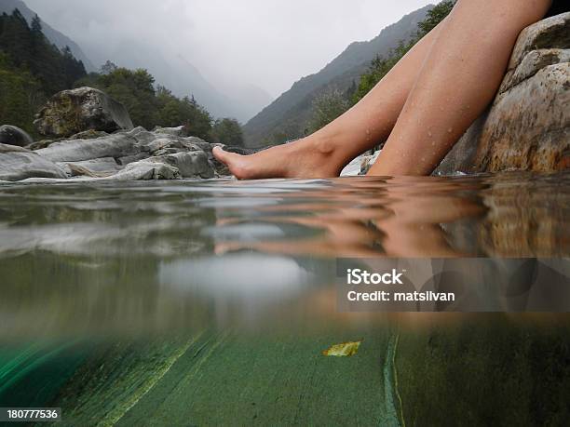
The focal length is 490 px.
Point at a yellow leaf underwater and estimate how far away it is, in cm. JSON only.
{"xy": [343, 349], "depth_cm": 77.3}
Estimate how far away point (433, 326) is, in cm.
77.0
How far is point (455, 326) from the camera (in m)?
0.766
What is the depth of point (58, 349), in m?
0.756
